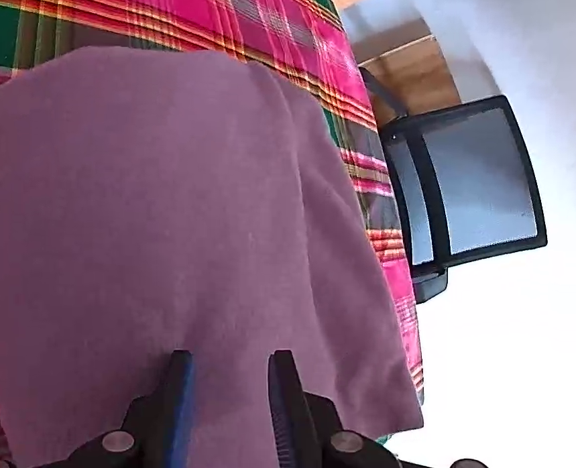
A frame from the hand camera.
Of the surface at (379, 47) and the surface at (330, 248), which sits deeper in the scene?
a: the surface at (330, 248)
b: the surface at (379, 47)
b
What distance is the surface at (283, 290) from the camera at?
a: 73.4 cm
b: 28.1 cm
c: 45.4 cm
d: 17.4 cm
d
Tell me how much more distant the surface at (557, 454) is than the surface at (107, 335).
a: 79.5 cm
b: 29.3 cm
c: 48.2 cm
a
